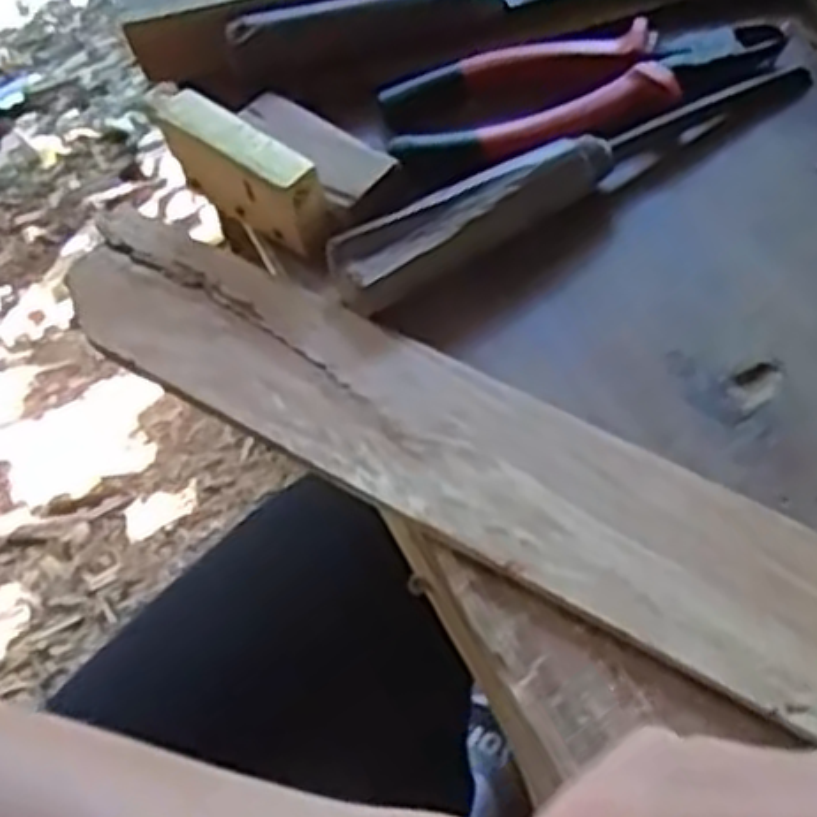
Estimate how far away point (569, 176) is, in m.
0.48
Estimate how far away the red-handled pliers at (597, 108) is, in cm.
52.6
